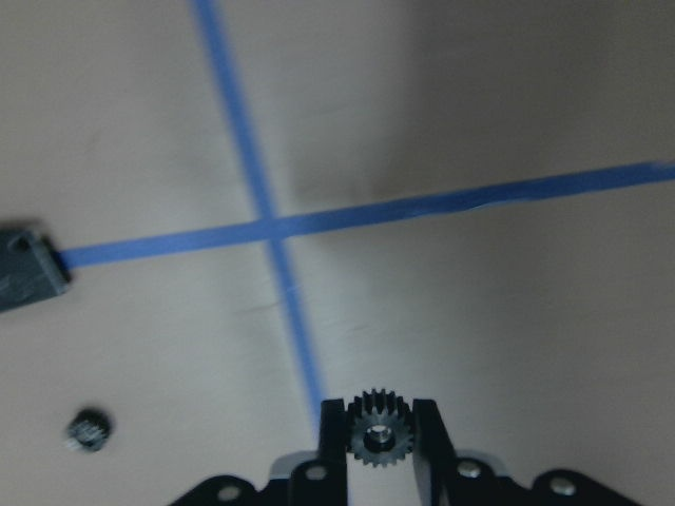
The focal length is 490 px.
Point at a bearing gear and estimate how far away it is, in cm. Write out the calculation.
Pixel: (378, 415)
Edge pixels: (378, 392), (381, 464)
Size in the image = √((381 − 378)² + (464 − 392)²) = 72 px
Real size ≈ 2.1 cm
Depth = focal length × real size ÷ size in the image = 490 × 2.1 ÷ 72 = 14.3 cm
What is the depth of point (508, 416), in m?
0.263
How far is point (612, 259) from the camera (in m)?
0.232
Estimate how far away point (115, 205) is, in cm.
23.0
